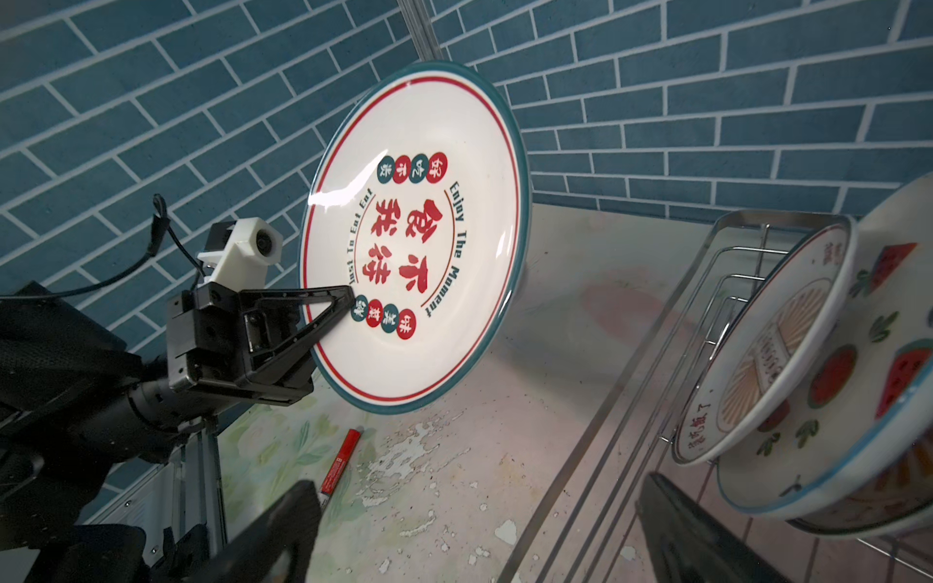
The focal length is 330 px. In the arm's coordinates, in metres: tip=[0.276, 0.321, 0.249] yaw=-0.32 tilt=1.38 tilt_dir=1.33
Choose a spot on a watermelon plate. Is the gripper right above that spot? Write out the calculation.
Watermelon plate: pixel (857, 393)
Spot straight below the gripper: below the image
Gap right in the image ≈ 0.165 m
Gap up in the image ≈ 0.057 m
Image right, in the arm's axes = (cos(yaw), sin(yaw)) = (cos(-0.32), sin(-0.32)) = (0.949, -0.315)
Image up, in the arm's axes = (-sin(yaw), cos(yaw)) = (0.315, 0.949)
Move = gap right * image right + gap up * image up = 0.165 * (0.949, -0.315) + 0.057 * (0.315, 0.949) = (0.175, 0.002) m
New position = tip + move = (0.276, 0.321) + (0.175, 0.002) = (0.451, 0.323) m
Length of the move = sqrt(0.175^2 + 0.002^2) = 0.175 m
Lined up (within 0.02 m)? 0.175 >= 0.02, so no
